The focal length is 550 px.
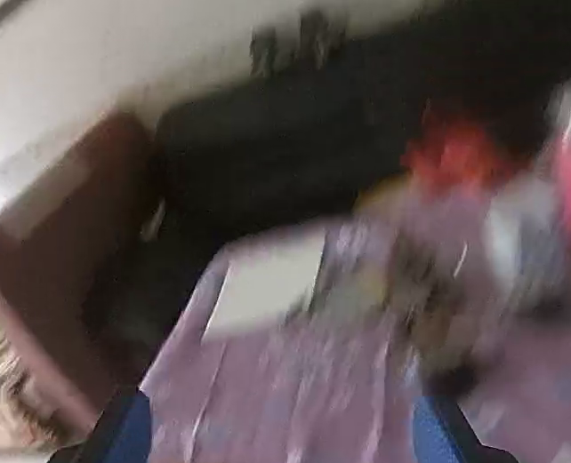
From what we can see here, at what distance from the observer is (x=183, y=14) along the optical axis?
1.866m

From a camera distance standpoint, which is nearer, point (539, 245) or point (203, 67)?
point (539, 245)

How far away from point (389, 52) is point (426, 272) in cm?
113.5

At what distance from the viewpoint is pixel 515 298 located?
62.0 centimetres

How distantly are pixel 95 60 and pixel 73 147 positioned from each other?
43.5 centimetres

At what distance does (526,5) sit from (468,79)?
299 millimetres

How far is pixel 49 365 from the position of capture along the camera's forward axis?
156.9cm

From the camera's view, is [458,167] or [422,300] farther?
[458,167]

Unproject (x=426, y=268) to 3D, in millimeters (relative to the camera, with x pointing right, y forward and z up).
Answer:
(179, 679, -47)

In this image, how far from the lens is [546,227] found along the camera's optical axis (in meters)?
0.542

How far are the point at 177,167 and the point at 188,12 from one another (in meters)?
0.574

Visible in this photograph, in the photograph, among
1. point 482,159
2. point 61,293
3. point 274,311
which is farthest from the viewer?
point 61,293

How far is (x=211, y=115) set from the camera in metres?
1.896

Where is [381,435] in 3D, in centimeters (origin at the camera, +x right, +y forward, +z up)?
(10.5, 56.2, -22.2)

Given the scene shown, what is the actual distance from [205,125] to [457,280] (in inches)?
54.59

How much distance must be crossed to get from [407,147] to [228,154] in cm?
62.0

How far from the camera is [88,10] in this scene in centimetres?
193.0

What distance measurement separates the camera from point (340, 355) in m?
0.696

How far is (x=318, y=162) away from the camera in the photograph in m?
1.705

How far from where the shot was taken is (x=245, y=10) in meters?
1.797

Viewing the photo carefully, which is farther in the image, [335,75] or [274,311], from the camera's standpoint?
[335,75]

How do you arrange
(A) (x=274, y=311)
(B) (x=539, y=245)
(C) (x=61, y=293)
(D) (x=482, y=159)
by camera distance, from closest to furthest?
(B) (x=539, y=245) → (A) (x=274, y=311) → (D) (x=482, y=159) → (C) (x=61, y=293)

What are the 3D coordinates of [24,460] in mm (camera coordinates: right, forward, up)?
(-1143, 2054, -998)
